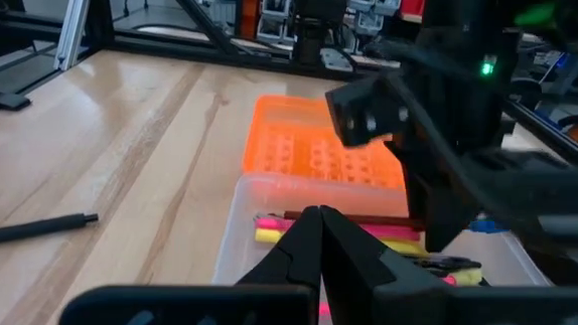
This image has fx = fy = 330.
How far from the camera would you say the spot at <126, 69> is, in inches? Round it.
19 in, roughly.
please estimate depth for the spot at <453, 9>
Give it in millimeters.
Around 183 mm.
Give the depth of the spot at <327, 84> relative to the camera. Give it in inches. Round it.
Looks like 22 in.
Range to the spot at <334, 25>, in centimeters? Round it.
Approximately 55 cm.
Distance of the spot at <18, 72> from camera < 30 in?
yes
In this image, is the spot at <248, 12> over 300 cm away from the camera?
no
